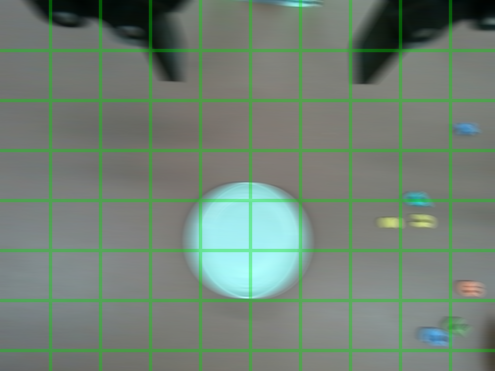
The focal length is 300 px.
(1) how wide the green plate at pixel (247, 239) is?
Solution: Somewhere near 20.0 centimetres.
